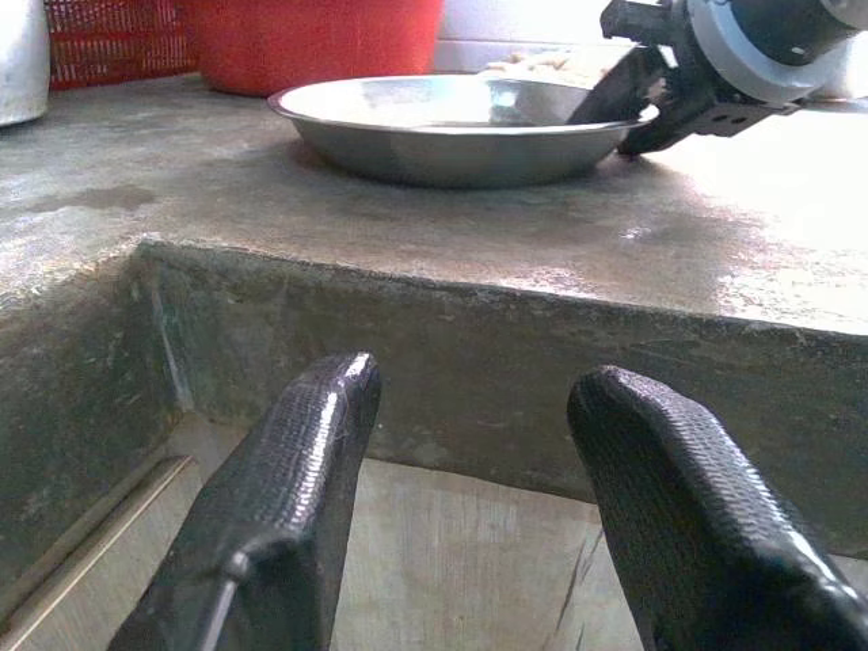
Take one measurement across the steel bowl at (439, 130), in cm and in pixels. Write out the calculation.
Real size ≈ 14.7 cm
Edge pixels: (299, 130), (628, 130)
Size in the image = 628 − 299 = 329 px
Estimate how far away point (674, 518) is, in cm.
6.6
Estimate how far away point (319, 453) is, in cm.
6.7
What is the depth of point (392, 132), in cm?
22.2
